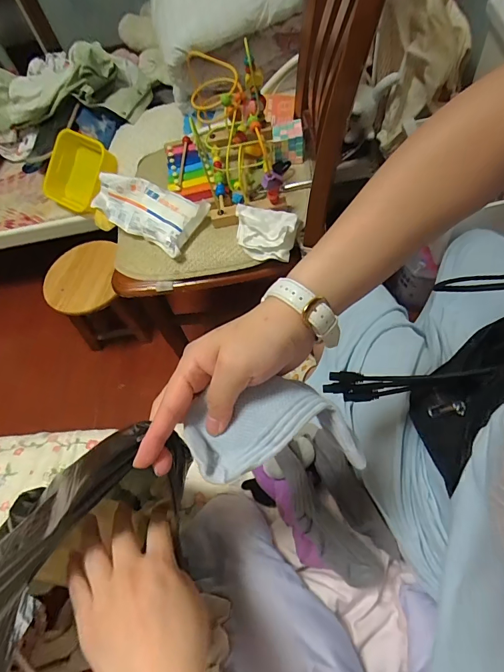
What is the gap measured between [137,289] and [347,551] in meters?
0.57

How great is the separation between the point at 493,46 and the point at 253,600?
110.0 centimetres

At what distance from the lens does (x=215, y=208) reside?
30.48 inches

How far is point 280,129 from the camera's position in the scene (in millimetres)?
812

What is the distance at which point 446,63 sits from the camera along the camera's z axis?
0.89m

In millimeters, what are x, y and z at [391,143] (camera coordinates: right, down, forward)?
(363, -503, 1020)

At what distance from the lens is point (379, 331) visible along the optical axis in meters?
0.56

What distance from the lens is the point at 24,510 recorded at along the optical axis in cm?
50.6

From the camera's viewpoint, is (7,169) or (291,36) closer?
(291,36)

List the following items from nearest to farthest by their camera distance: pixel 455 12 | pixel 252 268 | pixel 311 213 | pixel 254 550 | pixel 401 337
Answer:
pixel 254 550
pixel 401 337
pixel 252 268
pixel 311 213
pixel 455 12

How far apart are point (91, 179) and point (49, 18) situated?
118.1cm

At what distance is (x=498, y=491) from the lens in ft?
0.75

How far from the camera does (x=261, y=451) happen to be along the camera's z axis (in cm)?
25.1

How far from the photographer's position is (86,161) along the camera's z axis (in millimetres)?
1094

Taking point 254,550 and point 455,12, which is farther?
point 455,12

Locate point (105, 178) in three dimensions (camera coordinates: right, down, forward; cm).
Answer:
(-28.3, -30.5, 75.6)

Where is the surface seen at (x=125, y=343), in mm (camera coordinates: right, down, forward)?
(-394, 24, 1216)

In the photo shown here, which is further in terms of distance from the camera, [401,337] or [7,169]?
[7,169]

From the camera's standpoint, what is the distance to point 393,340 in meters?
0.56

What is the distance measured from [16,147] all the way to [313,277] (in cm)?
140.8

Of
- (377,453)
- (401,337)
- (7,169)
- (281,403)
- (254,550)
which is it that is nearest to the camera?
(281,403)

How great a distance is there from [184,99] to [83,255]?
1.614ft

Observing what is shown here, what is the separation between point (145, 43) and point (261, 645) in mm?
1582
